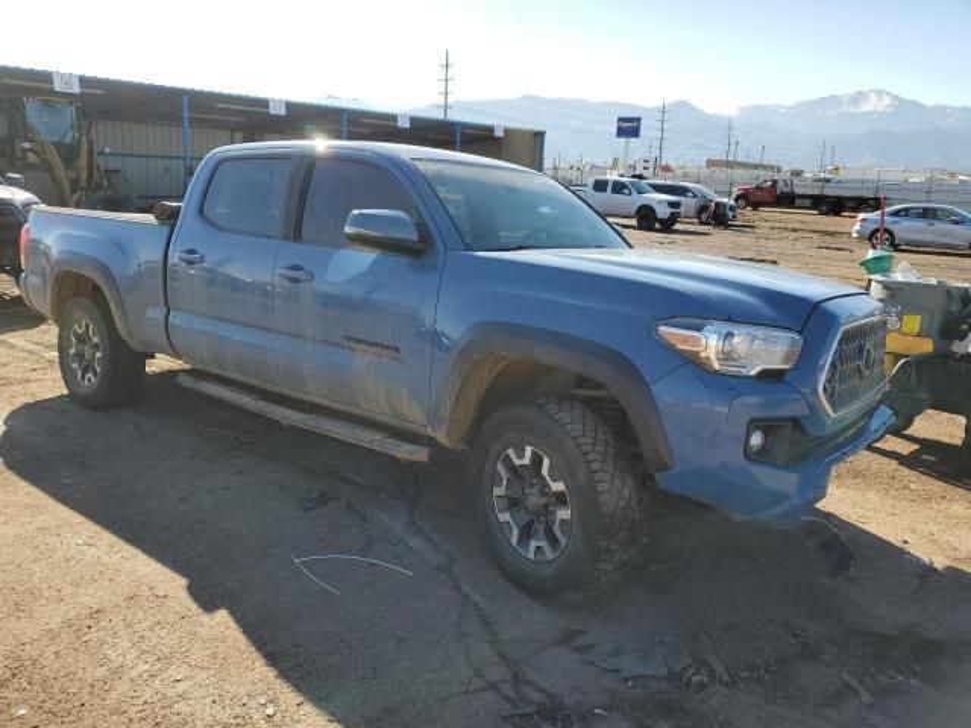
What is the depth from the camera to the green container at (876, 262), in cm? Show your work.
Edges: (859, 262), (893, 262)
Physical span across the line of sight ~ 24.7 cm
Span in the image = 893 - 859 = 34 px
Focal length ~ 810 px
Distance = focal length * physical span / span in the image = 810 * 24.7 / 34 = 588.4 cm
